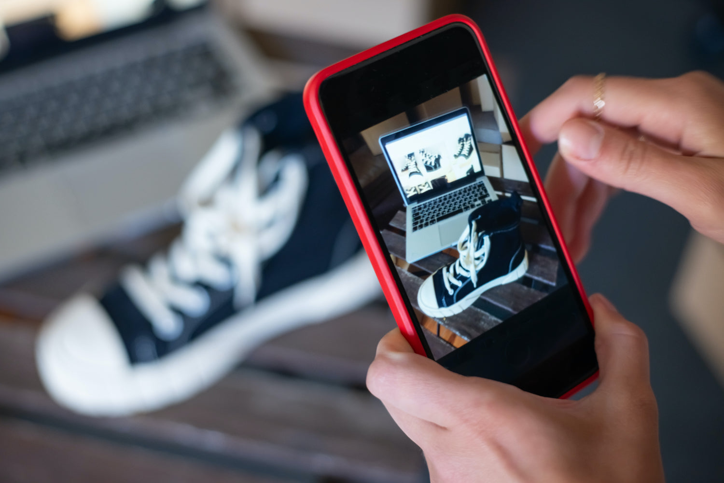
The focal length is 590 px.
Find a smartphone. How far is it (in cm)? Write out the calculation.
Location: (454, 209)
Endpoints: (373, 47), (547, 394)
Size in the image = sqrt((547 - 373)^2 + (394 - 47)^2) = 388 px
Real size: about 14.9 cm
Depth = focal length * real size / size in the image = 590 * 14.9 / 388 = 22.7 cm
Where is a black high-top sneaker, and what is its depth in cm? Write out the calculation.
Location: (215, 277)
Endpoints: (64, 405), (331, 176)
Size in the image = sqrt((331 - 64)^2 + (405 - 176)^2) = 352 px
Real size: about 21.9 cm
Depth = focal length * real size / size in the image = 590 * 21.9 / 352 = 36.7 cm
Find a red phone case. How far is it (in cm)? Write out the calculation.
Location: (356, 200)
Endpoints: (353, 55), (562, 397)
Size in the image = sqrt((562 - 353)^2 + (397 - 55)^2) = 401 px
Real size: about 14.5 cm
Depth = focal length * real size / size in the image = 590 * 14.5 / 401 = 21.3 cm
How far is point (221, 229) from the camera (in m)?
0.374
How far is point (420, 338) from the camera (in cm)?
22.0
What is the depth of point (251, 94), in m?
0.399
